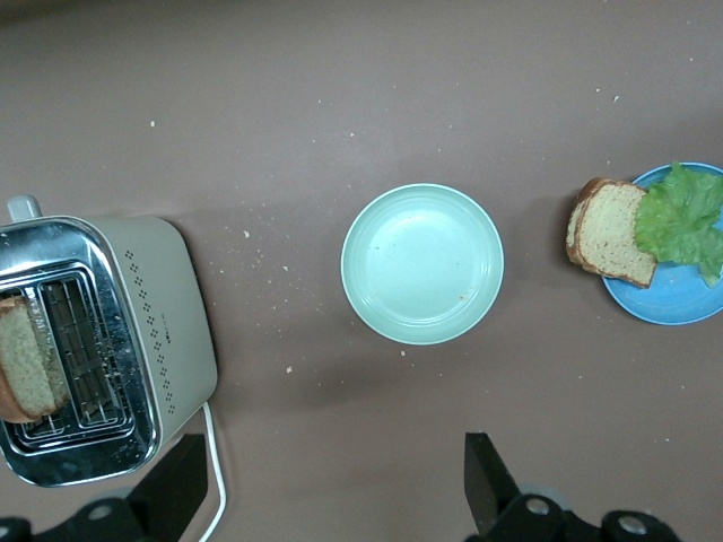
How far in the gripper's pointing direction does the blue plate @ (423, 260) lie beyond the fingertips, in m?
0.392 m in the pointing direction.
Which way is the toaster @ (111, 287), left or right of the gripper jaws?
Left.
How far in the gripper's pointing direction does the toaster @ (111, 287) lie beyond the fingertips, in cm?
That'd be 22.1 cm.
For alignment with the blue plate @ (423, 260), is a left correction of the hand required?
No.
